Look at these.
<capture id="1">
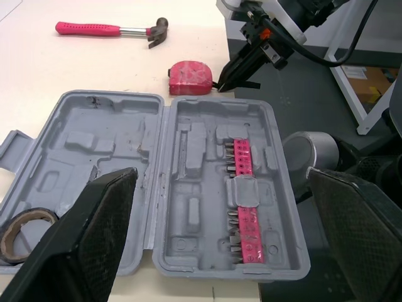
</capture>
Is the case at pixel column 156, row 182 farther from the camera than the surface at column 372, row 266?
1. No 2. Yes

2. Yes

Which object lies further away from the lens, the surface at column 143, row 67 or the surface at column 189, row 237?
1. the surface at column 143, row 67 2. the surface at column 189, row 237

1. the surface at column 143, row 67

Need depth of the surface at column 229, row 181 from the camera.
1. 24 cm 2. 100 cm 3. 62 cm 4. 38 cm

1. 24 cm

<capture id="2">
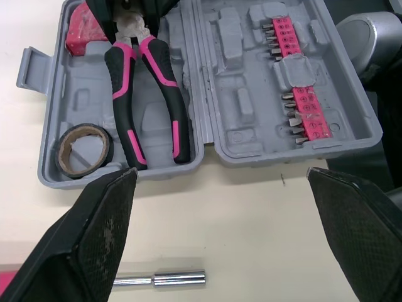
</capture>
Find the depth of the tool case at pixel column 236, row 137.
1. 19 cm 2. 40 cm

1. 19 cm

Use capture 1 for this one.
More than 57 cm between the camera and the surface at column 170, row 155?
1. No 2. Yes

1. No

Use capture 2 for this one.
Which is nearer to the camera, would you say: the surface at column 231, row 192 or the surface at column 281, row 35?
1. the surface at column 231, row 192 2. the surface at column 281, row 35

1. the surface at column 231, row 192

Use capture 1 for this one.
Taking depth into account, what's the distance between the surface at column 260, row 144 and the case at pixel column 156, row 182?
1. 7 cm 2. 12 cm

2. 12 cm

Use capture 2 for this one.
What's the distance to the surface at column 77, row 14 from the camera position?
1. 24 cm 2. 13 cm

1. 24 cm

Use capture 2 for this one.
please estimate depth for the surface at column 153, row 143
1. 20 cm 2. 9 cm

1. 20 cm

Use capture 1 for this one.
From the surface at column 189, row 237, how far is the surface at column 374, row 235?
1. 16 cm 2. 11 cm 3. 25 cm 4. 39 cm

1. 16 cm

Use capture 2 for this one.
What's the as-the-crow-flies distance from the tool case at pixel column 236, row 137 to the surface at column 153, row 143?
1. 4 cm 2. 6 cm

2. 6 cm

